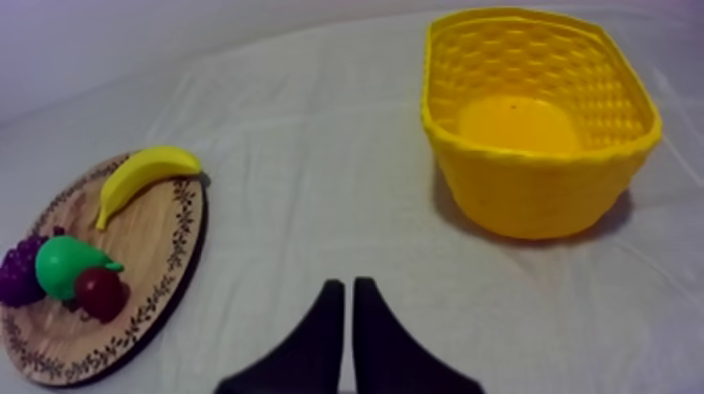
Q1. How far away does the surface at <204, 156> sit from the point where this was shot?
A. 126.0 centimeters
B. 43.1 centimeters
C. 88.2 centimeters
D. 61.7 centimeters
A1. B

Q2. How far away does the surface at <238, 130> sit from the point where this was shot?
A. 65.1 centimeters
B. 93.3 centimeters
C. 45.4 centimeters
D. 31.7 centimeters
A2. C

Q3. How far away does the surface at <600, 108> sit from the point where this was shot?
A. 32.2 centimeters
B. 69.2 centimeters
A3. A

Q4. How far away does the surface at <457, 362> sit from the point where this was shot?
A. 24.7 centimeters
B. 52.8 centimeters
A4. A

